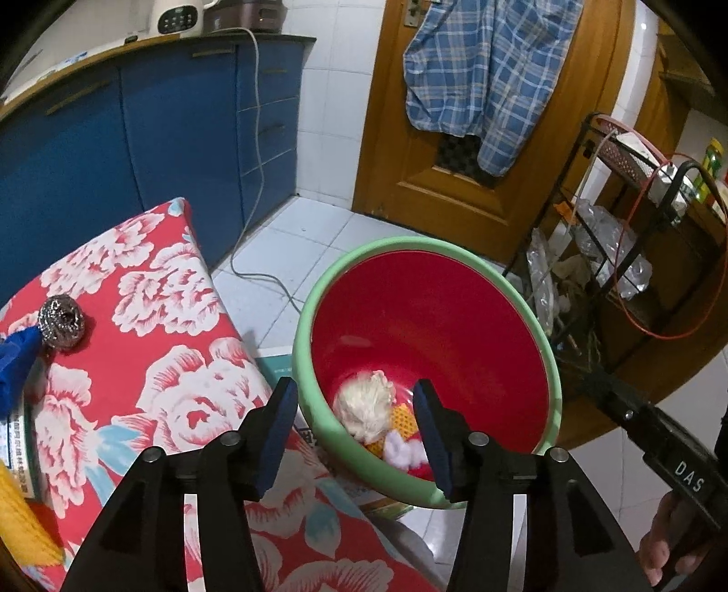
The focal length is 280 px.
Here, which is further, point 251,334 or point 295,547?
point 251,334

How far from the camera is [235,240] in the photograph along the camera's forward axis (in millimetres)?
955

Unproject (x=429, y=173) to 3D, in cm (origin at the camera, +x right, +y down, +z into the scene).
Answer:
(28.0, -53.7, 97.8)

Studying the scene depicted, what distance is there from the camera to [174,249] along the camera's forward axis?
0.212m

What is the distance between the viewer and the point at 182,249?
0.213 meters

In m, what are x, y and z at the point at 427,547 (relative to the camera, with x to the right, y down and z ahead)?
(0.084, 0.282, 0.240)

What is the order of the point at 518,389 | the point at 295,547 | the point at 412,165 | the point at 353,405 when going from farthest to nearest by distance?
the point at 412,165 > the point at 353,405 > the point at 518,389 > the point at 295,547

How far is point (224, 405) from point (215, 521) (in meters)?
0.106

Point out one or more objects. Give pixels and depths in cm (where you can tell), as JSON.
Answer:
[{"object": "white wad", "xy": [400, 453], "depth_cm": 33.1}, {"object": "blue cloth", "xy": [15, 364]}, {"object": "cream crumpled paper ball", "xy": [364, 405], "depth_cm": 38.3}, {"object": "steel scourer", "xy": [61, 316]}, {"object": "red floral tablecloth", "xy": [150, 341], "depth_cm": 15.5}, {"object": "yellow sponge", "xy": [22, 532]}]

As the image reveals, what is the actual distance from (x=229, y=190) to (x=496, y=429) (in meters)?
0.949

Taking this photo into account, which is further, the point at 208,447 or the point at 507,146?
the point at 507,146

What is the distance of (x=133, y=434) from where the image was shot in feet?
0.378

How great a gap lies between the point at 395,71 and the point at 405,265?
889 mm

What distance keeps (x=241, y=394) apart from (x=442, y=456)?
11.7 cm

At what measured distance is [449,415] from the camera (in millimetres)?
90

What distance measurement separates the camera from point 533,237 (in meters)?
0.689

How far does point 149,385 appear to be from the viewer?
13.7 cm

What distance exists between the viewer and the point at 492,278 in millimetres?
280
